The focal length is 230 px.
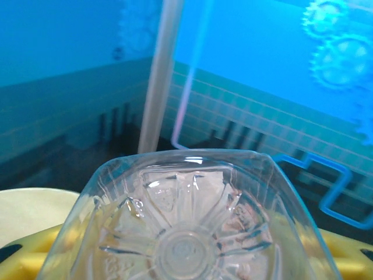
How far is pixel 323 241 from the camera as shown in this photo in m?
0.069

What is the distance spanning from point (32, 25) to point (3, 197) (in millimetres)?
217

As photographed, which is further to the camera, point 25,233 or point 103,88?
point 103,88

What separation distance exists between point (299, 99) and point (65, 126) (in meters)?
0.515

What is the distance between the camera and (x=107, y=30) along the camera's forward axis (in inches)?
15.88

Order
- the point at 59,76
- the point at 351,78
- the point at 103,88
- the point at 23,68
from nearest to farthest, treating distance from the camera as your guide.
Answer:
the point at 23,68 → the point at 59,76 → the point at 103,88 → the point at 351,78

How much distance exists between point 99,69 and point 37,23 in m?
0.140

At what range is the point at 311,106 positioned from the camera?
54.2cm

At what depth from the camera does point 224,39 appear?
551 millimetres

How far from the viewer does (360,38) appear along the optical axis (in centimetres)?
45.8

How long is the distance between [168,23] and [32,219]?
496 mm

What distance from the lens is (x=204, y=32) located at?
0.563 m

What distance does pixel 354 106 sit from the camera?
50.7 cm

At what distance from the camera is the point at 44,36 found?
0.993ft

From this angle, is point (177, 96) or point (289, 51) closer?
point (289, 51)

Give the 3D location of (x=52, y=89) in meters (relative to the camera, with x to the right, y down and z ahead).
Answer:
(-0.207, -0.078, 0.347)

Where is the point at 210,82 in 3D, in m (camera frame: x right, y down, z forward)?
(0.065, -0.154, 0.607)
